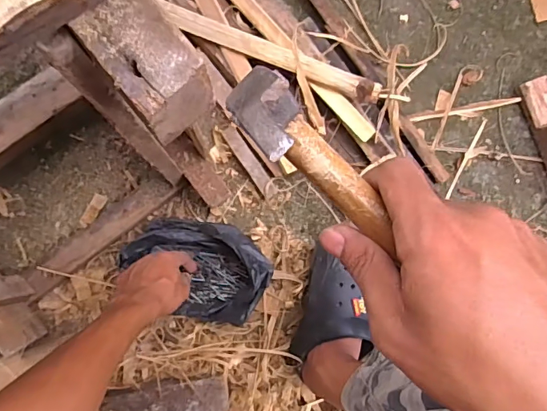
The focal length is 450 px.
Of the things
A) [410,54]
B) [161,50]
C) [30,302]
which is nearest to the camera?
[161,50]

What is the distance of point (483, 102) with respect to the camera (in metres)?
0.759

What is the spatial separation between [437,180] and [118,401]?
596 millimetres

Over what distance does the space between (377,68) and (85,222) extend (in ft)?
1.692

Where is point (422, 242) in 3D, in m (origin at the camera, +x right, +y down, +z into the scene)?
(0.058, 0.014, 0.170)

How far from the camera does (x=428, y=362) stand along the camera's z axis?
0.166 metres

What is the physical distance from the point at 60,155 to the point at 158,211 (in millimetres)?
161

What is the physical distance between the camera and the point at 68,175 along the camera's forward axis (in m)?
0.686

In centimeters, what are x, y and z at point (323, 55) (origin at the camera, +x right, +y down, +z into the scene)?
(7.5, -22.1, 68.8)

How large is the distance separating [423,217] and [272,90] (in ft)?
0.258

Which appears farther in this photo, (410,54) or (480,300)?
(410,54)

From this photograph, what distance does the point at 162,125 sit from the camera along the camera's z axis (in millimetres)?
247

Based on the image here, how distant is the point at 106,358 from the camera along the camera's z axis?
41.9 cm

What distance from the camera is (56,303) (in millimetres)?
663

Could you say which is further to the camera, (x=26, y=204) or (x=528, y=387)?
(x=26, y=204)

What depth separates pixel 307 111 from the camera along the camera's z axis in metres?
0.673

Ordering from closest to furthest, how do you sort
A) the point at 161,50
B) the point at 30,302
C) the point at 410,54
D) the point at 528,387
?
the point at 528,387
the point at 161,50
the point at 30,302
the point at 410,54

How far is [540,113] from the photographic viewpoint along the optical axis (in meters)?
0.734

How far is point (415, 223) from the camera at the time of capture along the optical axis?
0.176 metres

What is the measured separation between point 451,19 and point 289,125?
0.681m

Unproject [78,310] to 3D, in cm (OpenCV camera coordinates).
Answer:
(-28.3, 15.5, 65.9)

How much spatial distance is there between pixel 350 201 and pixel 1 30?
0.155 meters

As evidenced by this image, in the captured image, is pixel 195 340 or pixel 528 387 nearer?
pixel 528 387
